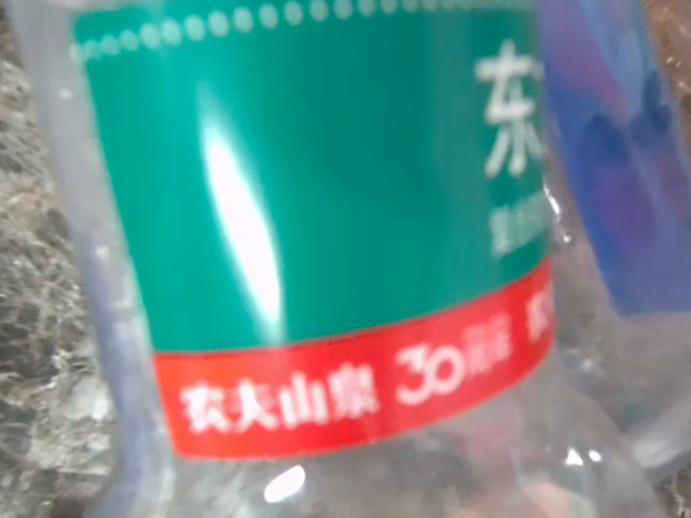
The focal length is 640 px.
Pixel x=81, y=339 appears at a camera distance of 16 cm.
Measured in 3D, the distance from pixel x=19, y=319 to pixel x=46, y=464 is 3 cm.
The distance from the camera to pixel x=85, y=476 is 16 cm.
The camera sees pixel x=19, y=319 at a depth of 16 cm.
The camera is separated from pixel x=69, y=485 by 16 cm.
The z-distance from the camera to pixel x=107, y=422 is 16 cm.
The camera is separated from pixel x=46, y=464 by 16 cm.
